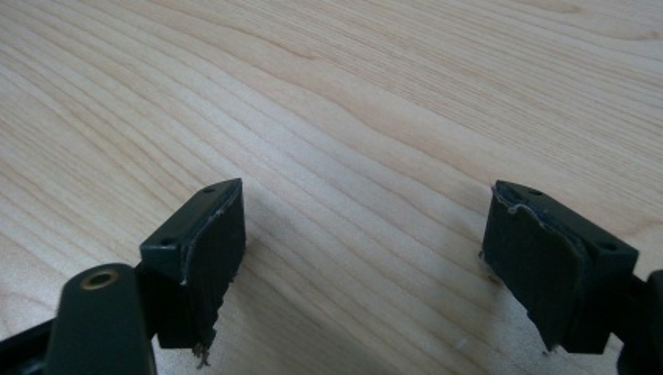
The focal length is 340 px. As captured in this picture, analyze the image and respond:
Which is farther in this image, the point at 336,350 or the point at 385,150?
the point at 385,150

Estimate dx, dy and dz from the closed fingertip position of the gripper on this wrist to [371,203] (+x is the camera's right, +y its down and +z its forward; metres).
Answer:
(0.005, -0.003, 0.000)

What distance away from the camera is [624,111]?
0.129 metres

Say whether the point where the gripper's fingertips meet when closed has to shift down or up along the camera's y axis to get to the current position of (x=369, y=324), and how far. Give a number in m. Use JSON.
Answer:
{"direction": "down", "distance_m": 0.030}

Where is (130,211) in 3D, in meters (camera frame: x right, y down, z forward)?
(-0.066, 0.008, 0.112)

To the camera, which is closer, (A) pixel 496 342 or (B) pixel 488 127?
(A) pixel 496 342

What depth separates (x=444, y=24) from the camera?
152 millimetres

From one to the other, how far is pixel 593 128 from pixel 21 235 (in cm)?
20.3

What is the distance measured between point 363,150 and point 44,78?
0.443ft

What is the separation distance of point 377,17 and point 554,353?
0.472ft

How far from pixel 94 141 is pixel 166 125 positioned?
0.087ft

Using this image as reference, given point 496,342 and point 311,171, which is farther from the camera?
point 311,171

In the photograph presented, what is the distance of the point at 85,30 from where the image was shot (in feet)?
0.500

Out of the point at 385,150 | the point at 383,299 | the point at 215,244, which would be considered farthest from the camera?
the point at 385,150

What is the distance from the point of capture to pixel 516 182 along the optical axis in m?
0.116

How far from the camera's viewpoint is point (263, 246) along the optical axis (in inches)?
4.20

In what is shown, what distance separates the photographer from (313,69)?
140mm

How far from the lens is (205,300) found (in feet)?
0.232

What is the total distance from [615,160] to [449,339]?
3.52 inches

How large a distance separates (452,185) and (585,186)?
0.149 ft

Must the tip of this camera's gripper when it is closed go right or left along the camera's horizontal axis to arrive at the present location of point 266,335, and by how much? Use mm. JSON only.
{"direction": "left", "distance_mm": 27}

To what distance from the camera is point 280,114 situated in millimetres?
130

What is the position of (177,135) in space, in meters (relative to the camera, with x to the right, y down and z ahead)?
(-0.057, -0.020, 0.126)

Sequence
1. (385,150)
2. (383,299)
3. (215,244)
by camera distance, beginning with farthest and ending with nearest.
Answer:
(385,150) → (383,299) → (215,244)

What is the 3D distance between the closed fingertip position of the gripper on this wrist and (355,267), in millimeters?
18

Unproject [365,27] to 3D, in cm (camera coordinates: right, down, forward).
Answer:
(1.6, -7.2, 15.2)

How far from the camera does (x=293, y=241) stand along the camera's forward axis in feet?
0.351
